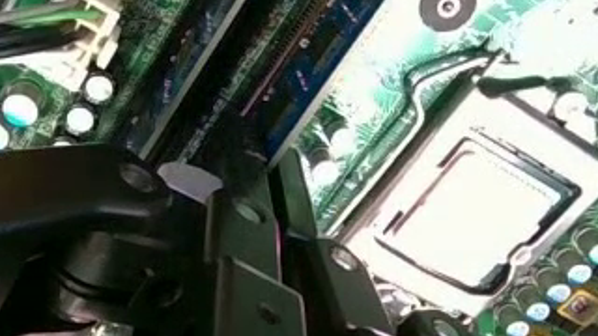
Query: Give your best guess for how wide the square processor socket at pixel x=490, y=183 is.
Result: approximately 55 millimeters
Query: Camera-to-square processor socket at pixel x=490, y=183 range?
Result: approximately 176 millimeters
